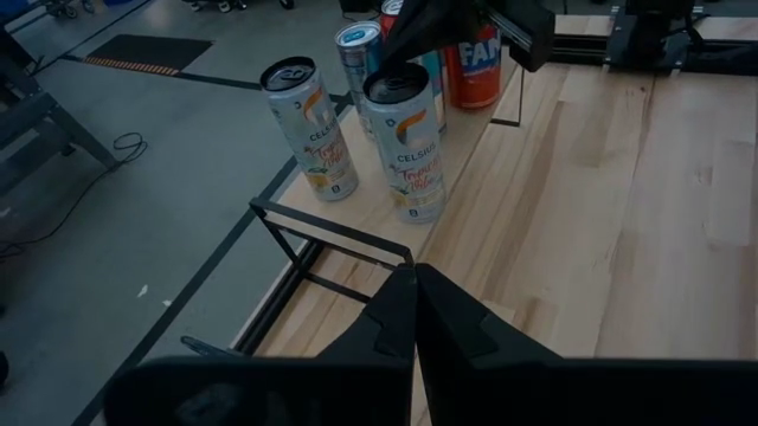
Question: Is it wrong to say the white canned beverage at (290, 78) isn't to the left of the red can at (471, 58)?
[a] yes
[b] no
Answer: a

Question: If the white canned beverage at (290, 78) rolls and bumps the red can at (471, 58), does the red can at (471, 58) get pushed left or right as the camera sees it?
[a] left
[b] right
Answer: b

